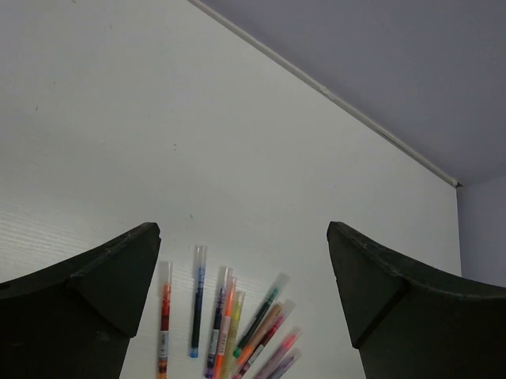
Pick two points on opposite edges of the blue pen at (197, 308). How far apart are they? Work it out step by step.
Actual size ≈ 14.0 cm
Edges: (194, 357), (201, 246)
Apparent size = √((201 − 194)² + (357 − 246)²) = 111 px
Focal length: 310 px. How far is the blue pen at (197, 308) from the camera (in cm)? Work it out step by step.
Distance from the camera = focal length × actual size / apparent size = 310 × 14.0 / 111 = 39.1 cm
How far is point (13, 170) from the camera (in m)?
0.337
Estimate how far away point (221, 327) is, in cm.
41.3
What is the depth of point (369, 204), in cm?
64.3
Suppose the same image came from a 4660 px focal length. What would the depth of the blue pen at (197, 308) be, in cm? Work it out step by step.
Distance from the camera = focal length × actual size / apparent size = 4660 × 14.0 / 111 = 587.7 cm
